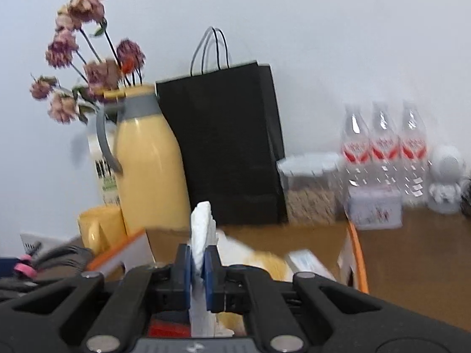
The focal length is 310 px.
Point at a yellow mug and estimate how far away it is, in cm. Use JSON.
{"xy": [101, 224], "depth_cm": 58.8}
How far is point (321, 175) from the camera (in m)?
0.532
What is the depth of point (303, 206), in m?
0.567
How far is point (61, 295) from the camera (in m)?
0.079
